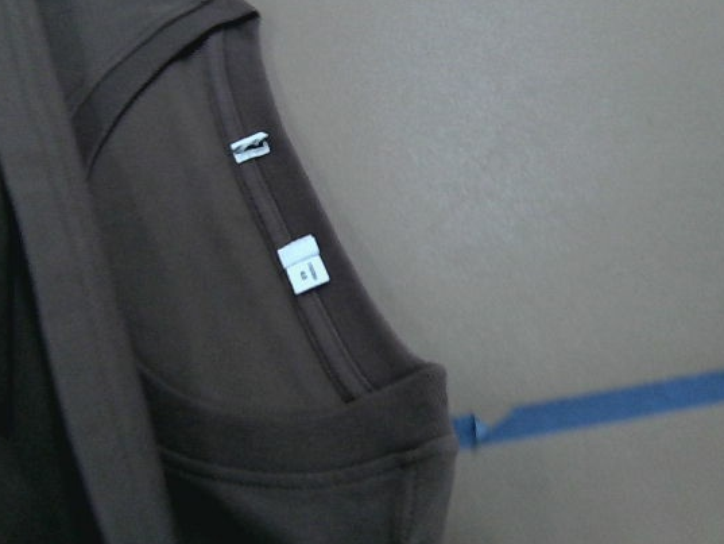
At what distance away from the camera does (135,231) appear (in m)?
0.22

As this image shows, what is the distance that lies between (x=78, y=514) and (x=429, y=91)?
189 mm

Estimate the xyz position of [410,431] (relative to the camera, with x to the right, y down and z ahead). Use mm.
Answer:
(14, 45, 179)

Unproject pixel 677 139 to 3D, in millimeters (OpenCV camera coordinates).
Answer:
(117, -49, 232)

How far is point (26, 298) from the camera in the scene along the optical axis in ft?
0.66

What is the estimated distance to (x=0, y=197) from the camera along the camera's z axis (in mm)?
211

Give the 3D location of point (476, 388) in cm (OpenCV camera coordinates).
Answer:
(3.6, 3.6, 19.7)

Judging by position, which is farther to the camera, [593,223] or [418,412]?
[593,223]

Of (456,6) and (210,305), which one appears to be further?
(456,6)

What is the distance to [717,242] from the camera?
0.21 metres

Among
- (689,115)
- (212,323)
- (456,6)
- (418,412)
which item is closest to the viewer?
(418,412)

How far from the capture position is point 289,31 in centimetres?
25.8

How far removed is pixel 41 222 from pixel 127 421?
0.245ft

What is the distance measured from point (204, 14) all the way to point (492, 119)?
0.409 ft

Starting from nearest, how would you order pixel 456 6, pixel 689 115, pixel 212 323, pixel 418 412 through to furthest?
1. pixel 418 412
2. pixel 212 323
3. pixel 689 115
4. pixel 456 6

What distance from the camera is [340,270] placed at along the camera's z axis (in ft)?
0.68

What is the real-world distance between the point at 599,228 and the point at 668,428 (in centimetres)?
6.9

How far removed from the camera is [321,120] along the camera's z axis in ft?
0.79

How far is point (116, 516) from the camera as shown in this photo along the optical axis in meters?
0.17

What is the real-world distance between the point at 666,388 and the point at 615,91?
116mm

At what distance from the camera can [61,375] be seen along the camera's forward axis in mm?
179

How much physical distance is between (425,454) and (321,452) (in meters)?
0.03
